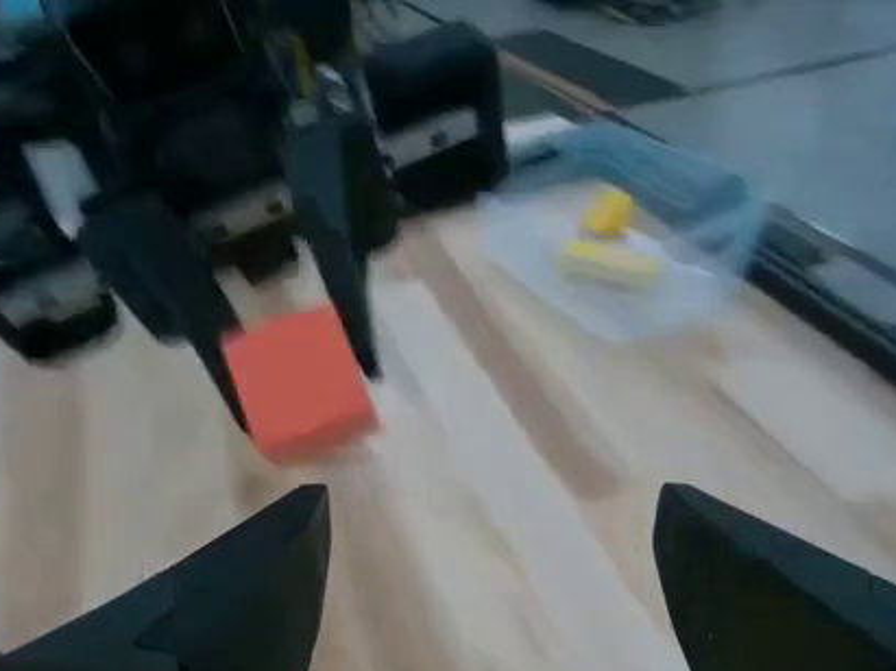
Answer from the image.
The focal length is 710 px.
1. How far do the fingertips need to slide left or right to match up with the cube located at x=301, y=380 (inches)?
left: 1.7
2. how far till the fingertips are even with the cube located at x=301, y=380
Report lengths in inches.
2.7
